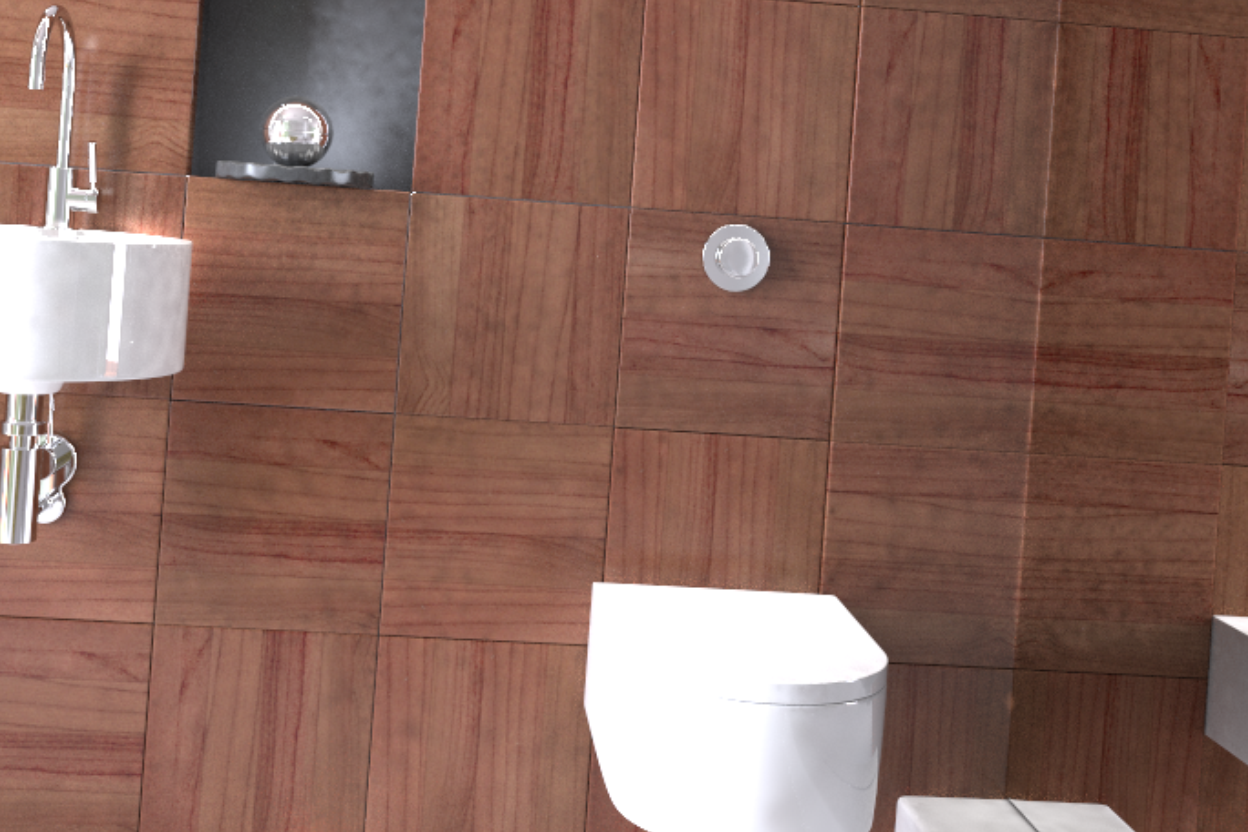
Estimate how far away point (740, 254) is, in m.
2.31
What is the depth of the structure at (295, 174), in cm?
230.4
